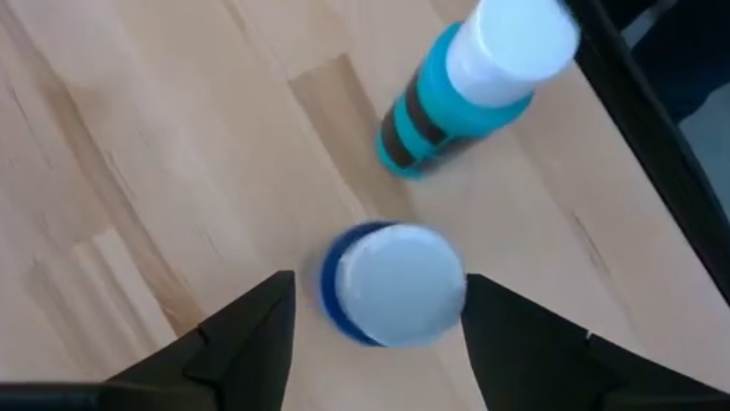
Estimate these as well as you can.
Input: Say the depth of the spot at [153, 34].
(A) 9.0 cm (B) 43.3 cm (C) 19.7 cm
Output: (C) 19.7 cm
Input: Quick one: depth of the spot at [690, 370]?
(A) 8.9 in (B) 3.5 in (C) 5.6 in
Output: (A) 8.9 in
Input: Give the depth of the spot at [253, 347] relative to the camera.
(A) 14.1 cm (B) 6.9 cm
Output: (B) 6.9 cm
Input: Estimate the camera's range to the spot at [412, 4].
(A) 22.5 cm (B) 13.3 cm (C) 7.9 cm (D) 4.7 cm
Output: (A) 22.5 cm
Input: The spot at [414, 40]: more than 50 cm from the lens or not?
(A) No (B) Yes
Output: (A) No
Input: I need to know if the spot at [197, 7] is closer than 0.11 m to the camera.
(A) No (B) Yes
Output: (A) No
